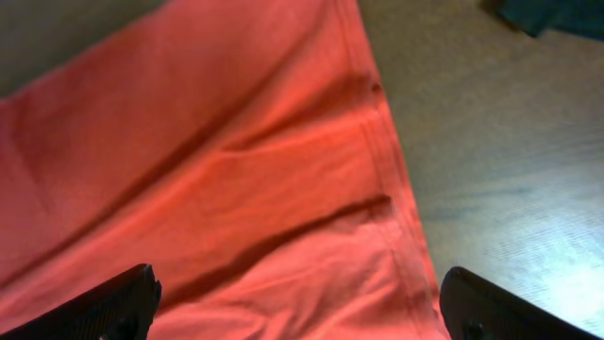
Q: Is distance camera to pixel (206, 304) smaller than 410 mm? Format: JSON
A: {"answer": true}
Q: Tell me the distance from the camera to the hem at pixel (386, 161). Use mm. Format: JSON
A: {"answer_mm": 226}
Q: Of the two, pixel (17, 303) and pixel (68, 101), which is closest to the camera? Format: JSON
A: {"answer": "pixel (68, 101)"}
Q: Find the depth of pixel (325, 160). Use mm. Format: JSON
A: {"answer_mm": 235}
Q: Estimate the distance from the camera to pixel (570, 260). Use mm. Format: JSON
A: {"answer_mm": 212}
